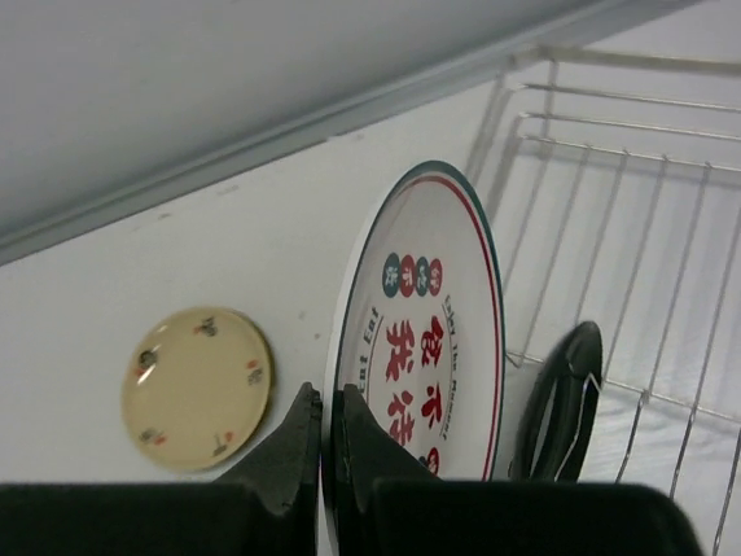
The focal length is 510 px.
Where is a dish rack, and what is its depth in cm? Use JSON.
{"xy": [604, 167], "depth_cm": 43.2}
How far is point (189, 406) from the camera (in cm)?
46.1
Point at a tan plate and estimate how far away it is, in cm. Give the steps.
Position in the image: (198, 382)
Endpoints: (145, 454), (248, 321)
Size in pixels = √((248 − 145)² + (454 − 321)²) = 168 px
True size ≈ 14.9 cm
Distance from the camera = focal length × true size / size in pixels = 510 × 14.9 / 168 = 45.2 cm
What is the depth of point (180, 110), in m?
0.54
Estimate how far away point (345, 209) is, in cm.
49.6
